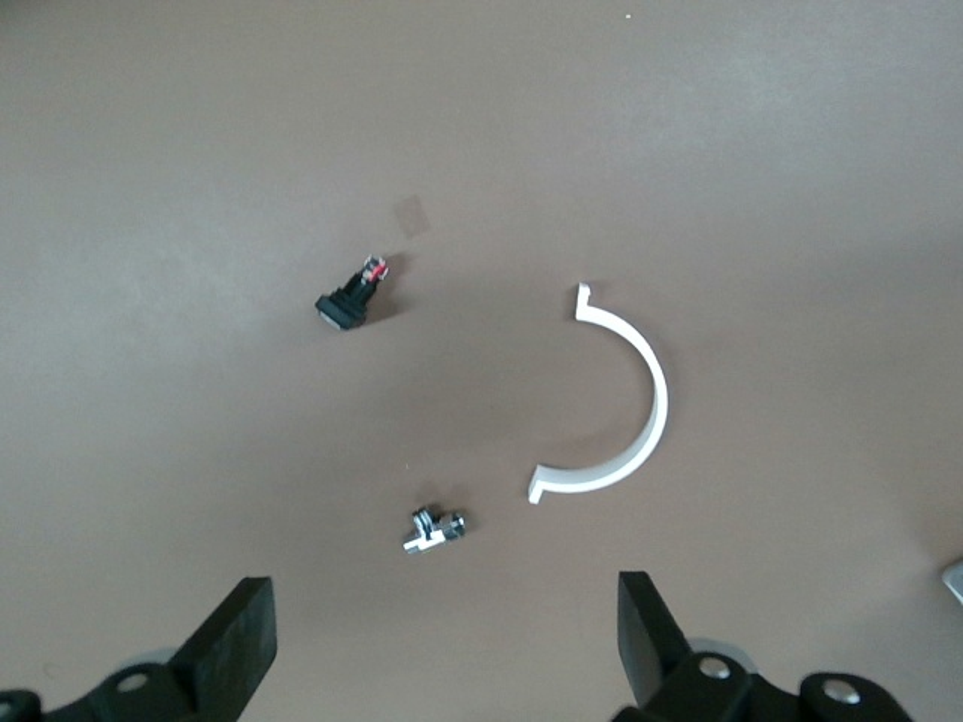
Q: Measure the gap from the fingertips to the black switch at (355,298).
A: 33.6 cm.
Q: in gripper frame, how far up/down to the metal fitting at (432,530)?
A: Down by 12.0 cm.
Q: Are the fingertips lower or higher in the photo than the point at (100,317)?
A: Lower.
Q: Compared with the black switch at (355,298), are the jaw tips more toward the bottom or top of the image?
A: Bottom.
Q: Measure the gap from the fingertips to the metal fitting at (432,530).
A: 38.4 cm.
